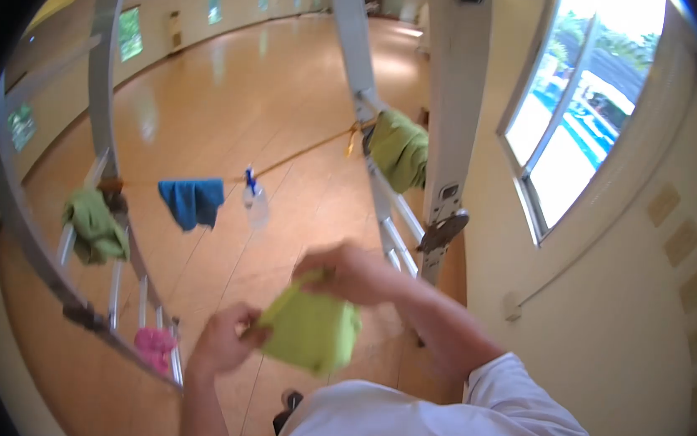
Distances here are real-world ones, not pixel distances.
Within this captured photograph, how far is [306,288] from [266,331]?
0.097m

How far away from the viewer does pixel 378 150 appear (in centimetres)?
44.2

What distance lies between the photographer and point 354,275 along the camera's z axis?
293 mm

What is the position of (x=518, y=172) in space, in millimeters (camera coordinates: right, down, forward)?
(1000, -288, 1258)

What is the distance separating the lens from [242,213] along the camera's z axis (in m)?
1.942

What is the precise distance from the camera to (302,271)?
310 millimetres

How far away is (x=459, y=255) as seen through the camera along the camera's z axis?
6.244 feet

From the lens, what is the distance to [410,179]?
1.338 ft

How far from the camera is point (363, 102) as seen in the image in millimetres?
569

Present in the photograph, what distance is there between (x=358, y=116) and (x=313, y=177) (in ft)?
5.782

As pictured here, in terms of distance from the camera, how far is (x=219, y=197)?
625 millimetres

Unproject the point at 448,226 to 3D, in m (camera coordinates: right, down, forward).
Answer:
(0.193, 0.015, 0.471)

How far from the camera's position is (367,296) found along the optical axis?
0.299 meters

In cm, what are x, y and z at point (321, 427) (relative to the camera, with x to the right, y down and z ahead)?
(-4.0, 27.6, 25.5)
